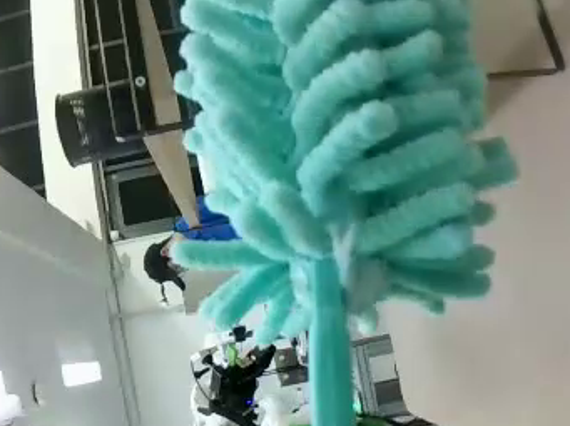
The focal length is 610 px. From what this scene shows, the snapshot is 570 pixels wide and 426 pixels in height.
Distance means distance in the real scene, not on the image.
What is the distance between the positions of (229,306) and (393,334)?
3.413ft

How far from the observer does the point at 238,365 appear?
111.8 centimetres

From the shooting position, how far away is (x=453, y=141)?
127mm

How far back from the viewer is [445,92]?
0.13 m

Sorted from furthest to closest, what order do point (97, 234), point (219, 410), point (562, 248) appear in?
point (97, 234), point (219, 410), point (562, 248)

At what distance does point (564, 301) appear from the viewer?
1.691ft

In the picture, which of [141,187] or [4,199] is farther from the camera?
[141,187]

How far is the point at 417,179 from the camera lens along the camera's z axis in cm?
13.0

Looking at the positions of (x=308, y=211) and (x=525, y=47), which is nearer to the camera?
(x=308, y=211)

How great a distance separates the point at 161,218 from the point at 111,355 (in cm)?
167.1

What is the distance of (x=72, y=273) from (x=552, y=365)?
485.3 centimetres

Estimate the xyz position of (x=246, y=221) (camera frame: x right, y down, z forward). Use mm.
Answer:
(-9, 2, 135)

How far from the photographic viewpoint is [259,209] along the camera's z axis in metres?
0.13

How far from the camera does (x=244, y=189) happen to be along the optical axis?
0.14m

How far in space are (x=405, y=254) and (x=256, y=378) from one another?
105.5 centimetres

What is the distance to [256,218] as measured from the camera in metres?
0.14

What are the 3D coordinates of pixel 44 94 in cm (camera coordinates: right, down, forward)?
(-257.8, -134.3, 618.4)

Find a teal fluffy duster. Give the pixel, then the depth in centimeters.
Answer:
(336,94), 12.5 centimeters
